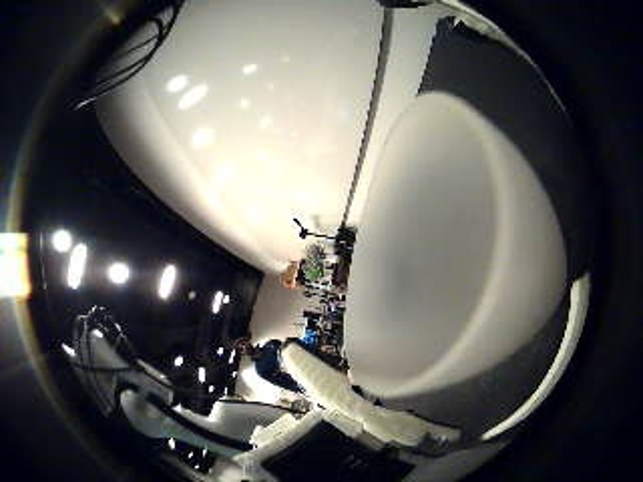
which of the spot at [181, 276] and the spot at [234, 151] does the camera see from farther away spot at [181, 276]
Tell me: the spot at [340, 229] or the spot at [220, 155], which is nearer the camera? spot at [220, 155]
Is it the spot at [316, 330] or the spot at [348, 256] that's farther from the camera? spot at [316, 330]
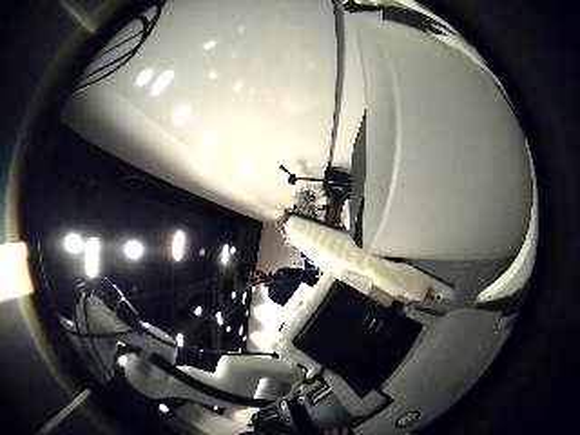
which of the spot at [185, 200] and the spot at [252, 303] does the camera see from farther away spot at [252, 303]
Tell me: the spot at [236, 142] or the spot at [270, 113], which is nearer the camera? spot at [270, 113]
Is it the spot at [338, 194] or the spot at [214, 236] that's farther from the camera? spot at [214, 236]
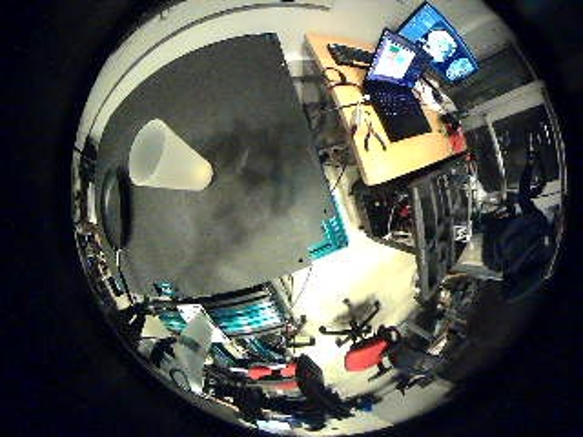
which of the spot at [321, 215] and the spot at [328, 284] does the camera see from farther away spot at [328, 284]
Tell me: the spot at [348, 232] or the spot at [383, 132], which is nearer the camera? spot at [383, 132]
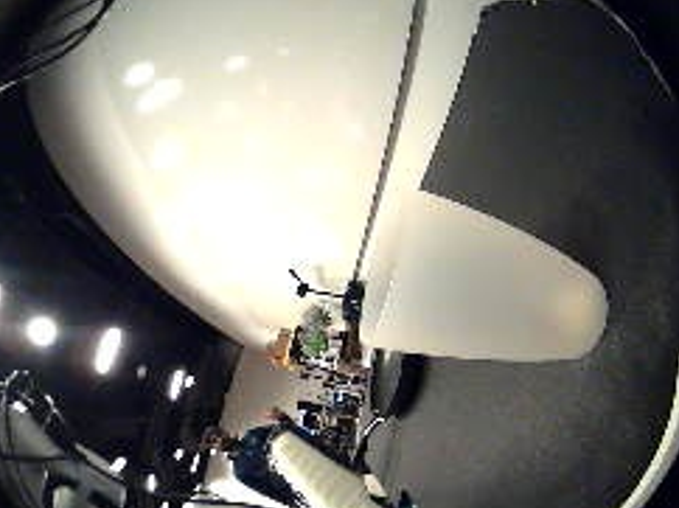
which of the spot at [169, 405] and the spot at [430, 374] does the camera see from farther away spot at [169, 405]
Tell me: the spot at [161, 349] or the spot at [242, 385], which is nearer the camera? spot at [161, 349]
